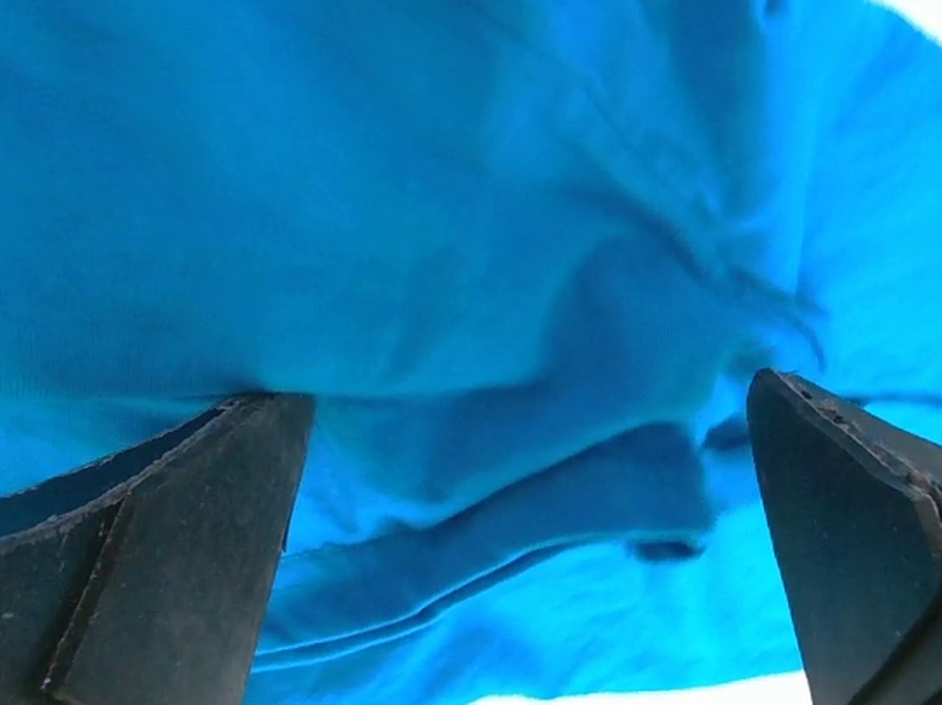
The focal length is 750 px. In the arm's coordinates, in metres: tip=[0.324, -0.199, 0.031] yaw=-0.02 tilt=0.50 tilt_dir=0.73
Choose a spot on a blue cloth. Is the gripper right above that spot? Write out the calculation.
Blue cloth: at (448, 151)
Spot straight below the gripper: (517, 352)
Gap right in the picture ≈ -0.011 m
Gap up in the picture ≈ 0.047 m
Picture right, in the arm's axes = (cos(yaw), sin(yaw)) = (cos(-0.02), sin(-0.02)) = (1.000, -0.020)
Picture up, in the arm's axes = (-sin(yaw), cos(yaw)) = (0.020, 1.000)
Move = gap right × picture right + gap up × picture up = -0.011 × (1.000, -0.020) + 0.047 × (0.020, 1.000) = (-0.010, 0.047) m
Goal = tip + move = (0.324, -0.199) + (-0.010, 0.047) = (0.314, -0.152) m
Distance to move = √((-0.010)² + 0.047²) = 0.048 m
Lined up (within 0.02 m)? 0.048 ≥ 0.02, so no
